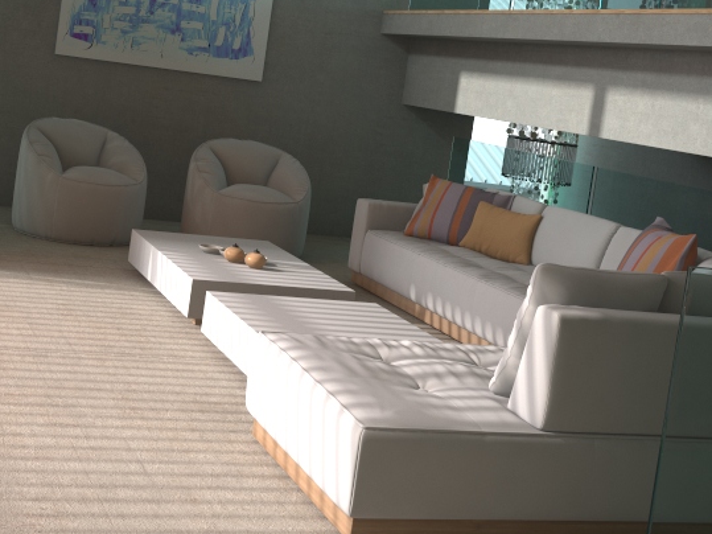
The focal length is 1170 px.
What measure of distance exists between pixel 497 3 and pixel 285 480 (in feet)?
17.7

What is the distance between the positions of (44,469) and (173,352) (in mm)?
1705

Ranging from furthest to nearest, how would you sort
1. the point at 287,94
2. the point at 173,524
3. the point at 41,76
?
the point at 287,94, the point at 41,76, the point at 173,524

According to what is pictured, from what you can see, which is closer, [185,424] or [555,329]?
[555,329]

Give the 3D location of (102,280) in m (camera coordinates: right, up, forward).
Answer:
(-1.47, -0.08, 6.72)

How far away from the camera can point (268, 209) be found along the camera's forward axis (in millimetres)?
8116

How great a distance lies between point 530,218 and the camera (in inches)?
285

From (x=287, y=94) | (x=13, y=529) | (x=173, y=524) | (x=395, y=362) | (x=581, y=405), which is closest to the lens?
(x=13, y=529)

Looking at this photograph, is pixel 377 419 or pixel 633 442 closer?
pixel 377 419

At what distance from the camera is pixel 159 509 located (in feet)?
11.7

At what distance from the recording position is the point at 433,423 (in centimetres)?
358

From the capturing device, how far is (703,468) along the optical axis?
11.2 ft

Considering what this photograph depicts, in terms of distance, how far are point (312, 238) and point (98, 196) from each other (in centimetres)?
245

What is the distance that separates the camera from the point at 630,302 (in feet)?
12.7

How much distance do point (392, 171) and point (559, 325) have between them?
260 inches

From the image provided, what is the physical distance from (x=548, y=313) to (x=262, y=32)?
20.5 ft

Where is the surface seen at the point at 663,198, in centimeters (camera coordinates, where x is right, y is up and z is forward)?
(196, 45, 770)

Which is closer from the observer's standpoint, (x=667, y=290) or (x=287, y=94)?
(x=667, y=290)

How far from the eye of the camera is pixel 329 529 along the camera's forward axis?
3.66 meters

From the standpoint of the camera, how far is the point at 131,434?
13.8 ft

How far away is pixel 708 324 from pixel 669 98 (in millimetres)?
3832

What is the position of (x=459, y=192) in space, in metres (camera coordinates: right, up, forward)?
(0.65, 0.48, 7.57)

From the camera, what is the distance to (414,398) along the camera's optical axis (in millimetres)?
3757
